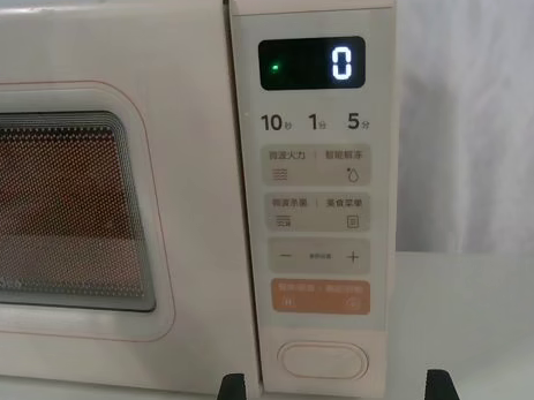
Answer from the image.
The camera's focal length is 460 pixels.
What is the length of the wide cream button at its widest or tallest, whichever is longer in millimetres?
Looks like 58 millimetres.
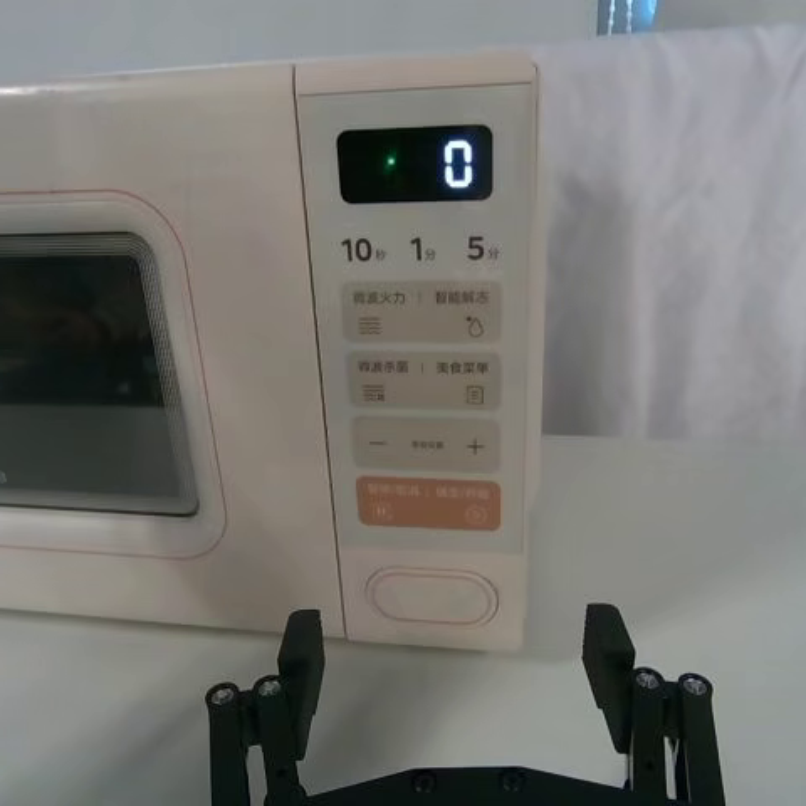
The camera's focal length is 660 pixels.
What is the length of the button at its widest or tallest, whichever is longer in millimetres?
Looks like 58 millimetres.
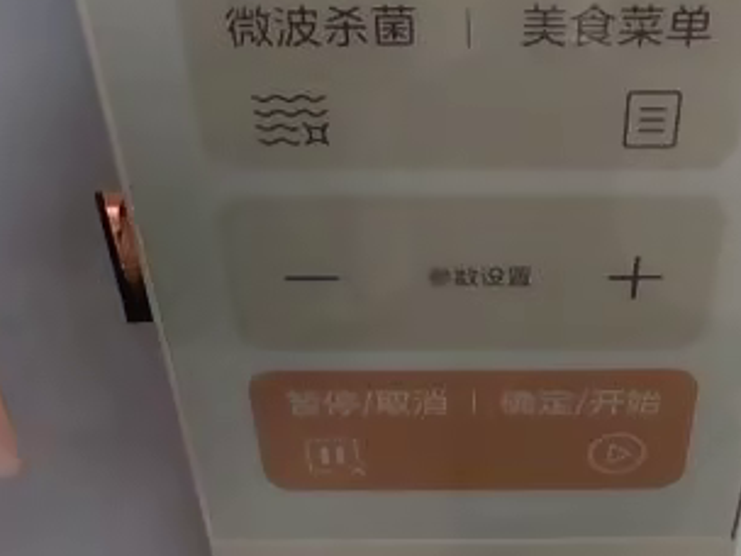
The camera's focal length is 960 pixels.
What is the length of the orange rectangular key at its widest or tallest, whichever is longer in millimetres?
Looks like 59 millimetres.
